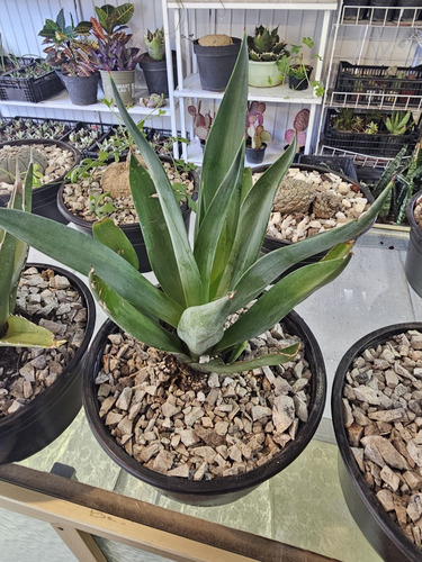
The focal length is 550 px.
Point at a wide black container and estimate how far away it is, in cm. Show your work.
Pixel: (216, 485)
Edge pixels: (97, 437), (320, 419)
Span in the image = sqrt((320 - 97)^2 + (437 - 419)^2) = 224 px
True span: about 28.2 cm
Depth = focal length * true span / span in the image = 550 * 28.2 / 224 = 69.2 cm
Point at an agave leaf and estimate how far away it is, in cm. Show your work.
Pixel: (168, 210)
Edge pixels: (111, 80), (199, 300)
Span in the image = sqrt((199 - 111)^2 + (300 - 80)^2) = 237 px
True span: about 28.6 cm
Depth = focal length * true span / span in the image = 550 * 28.6 / 237 = 66.4 cm
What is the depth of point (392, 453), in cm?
71.1
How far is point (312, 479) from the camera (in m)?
0.810
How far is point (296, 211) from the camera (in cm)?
99.3
